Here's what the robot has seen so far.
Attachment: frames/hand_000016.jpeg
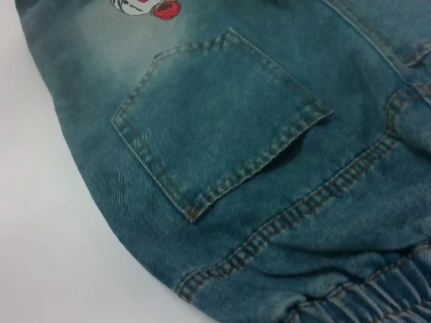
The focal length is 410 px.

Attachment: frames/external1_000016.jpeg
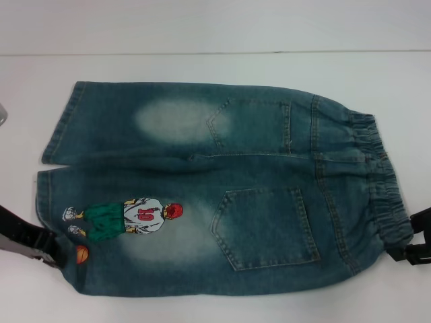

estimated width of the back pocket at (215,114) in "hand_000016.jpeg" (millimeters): 125
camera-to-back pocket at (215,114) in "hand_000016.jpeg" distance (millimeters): 294
